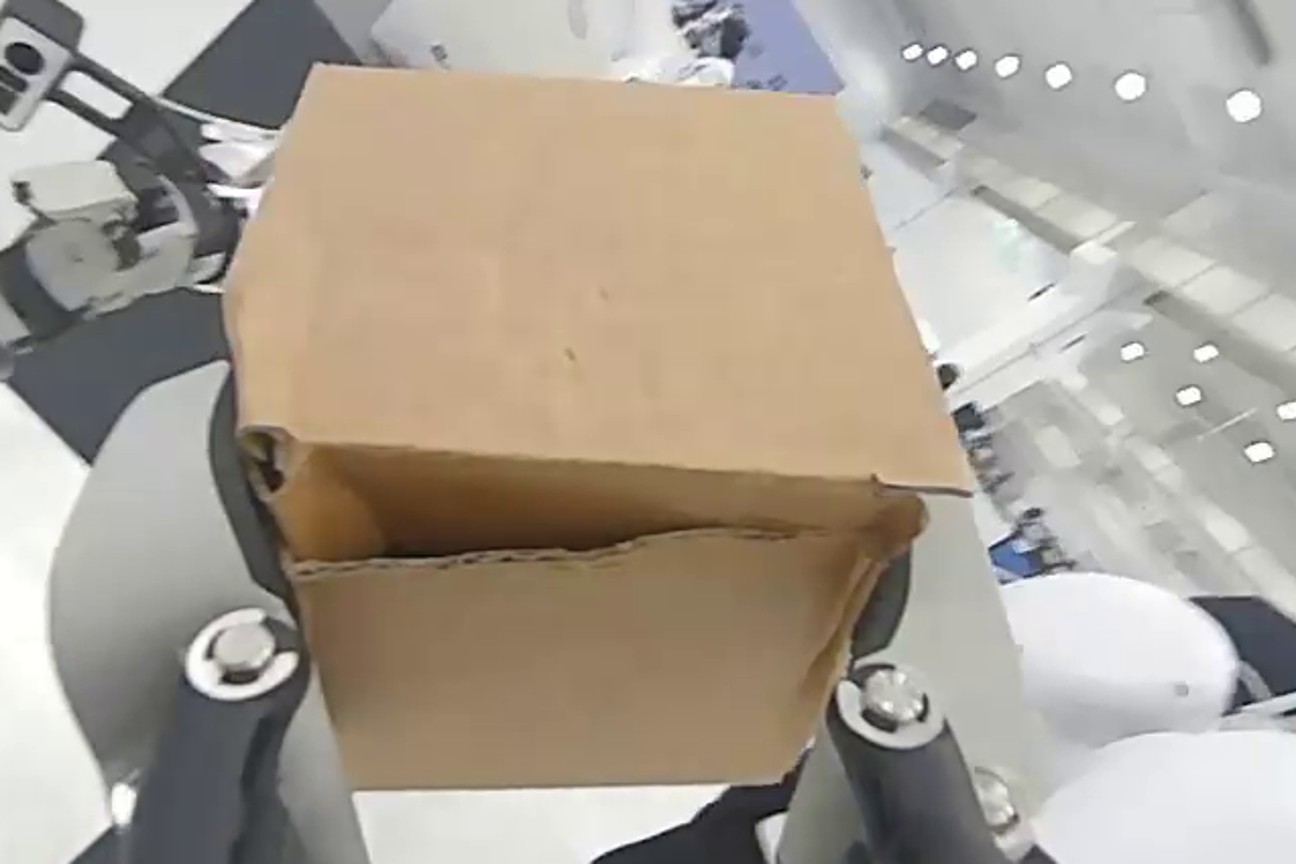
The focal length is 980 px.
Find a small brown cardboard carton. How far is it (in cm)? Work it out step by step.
Position in the image: (595, 423)
Edge pixels: (243, 428), (951, 428)
Size in the image = 951 - 243 = 708 px
Real size ≈ 7.3 cm
Distance = focal length * real size / size in the image = 980 * 7.3 / 708 = 10.1 cm
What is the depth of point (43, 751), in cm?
61.0
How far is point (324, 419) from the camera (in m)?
0.096
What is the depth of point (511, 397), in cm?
9.9
